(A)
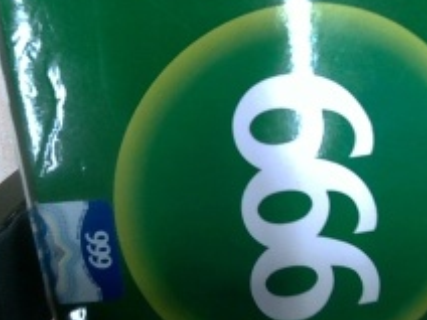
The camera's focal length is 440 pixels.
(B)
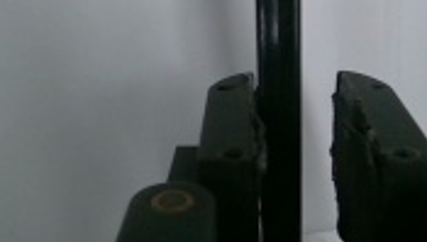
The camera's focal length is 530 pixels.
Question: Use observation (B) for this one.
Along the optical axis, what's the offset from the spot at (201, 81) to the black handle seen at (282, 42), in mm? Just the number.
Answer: -45

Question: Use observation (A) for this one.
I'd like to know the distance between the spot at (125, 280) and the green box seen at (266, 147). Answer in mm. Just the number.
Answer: 29

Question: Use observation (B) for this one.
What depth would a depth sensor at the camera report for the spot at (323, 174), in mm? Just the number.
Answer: 127

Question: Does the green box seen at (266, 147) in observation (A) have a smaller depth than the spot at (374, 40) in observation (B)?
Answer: yes

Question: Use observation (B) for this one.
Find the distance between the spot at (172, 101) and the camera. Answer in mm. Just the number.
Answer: 121

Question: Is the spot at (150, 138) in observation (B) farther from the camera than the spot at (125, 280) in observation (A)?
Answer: yes

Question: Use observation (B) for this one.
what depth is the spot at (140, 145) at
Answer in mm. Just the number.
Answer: 118

